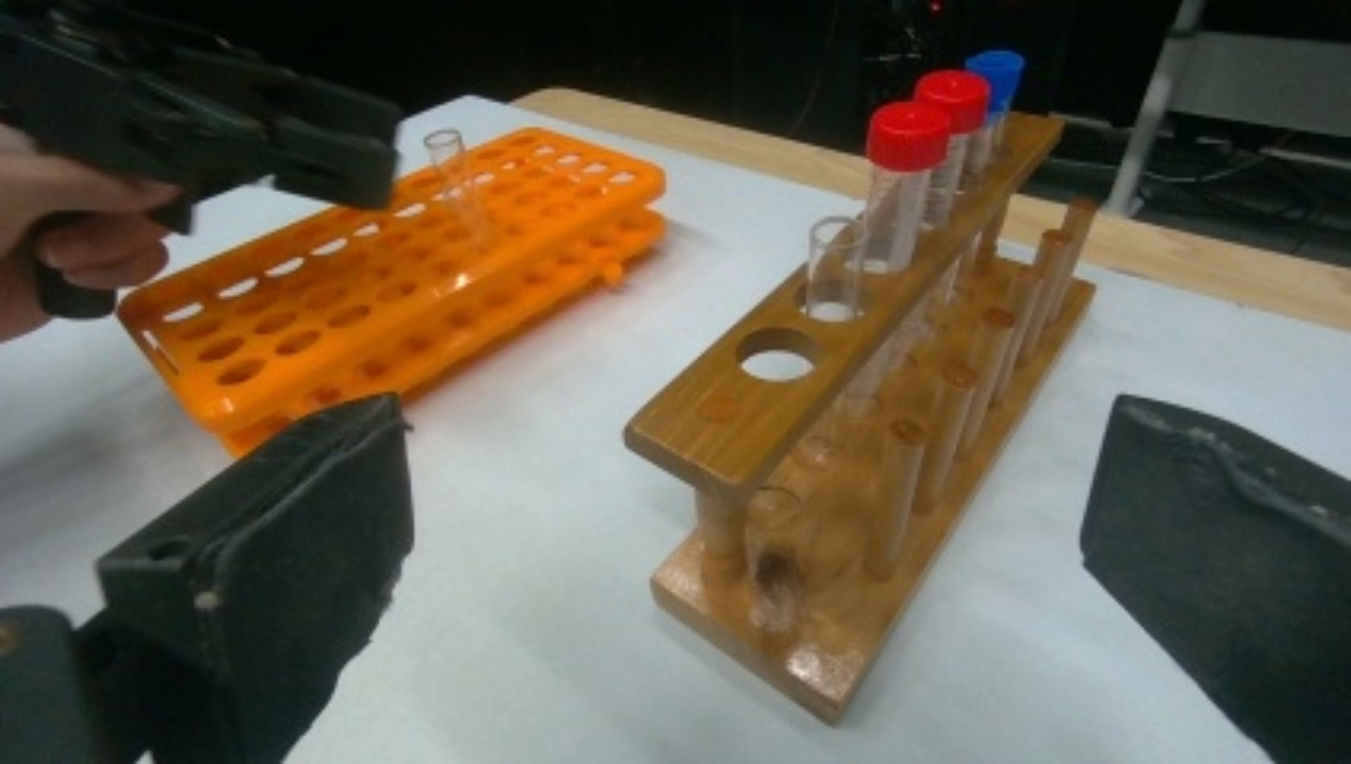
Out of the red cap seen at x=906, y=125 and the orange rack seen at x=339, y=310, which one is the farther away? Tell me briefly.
I think the orange rack.

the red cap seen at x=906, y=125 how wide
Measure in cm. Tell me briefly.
It measures about 2 cm.

